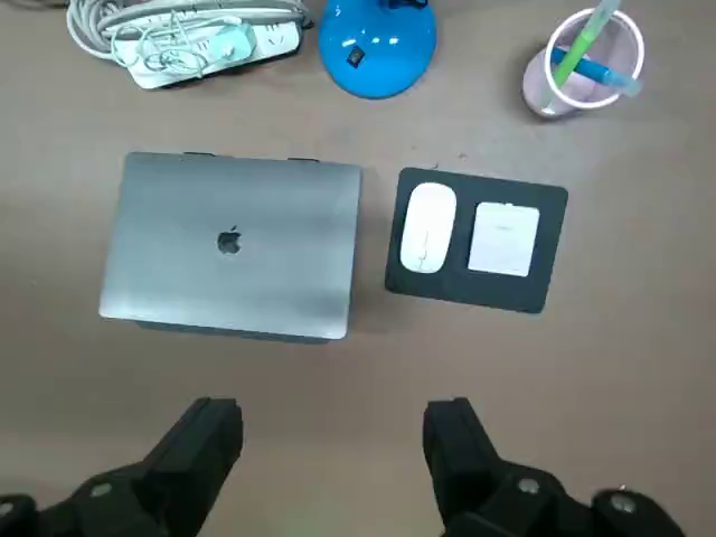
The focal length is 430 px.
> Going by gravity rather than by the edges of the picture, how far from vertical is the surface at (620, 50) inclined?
~17°
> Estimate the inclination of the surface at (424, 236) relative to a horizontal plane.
~4°
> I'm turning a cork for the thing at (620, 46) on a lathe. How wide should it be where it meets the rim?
~3 in
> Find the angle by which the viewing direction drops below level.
~77°
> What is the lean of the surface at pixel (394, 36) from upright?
~83°
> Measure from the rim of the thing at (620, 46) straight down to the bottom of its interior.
~3 in
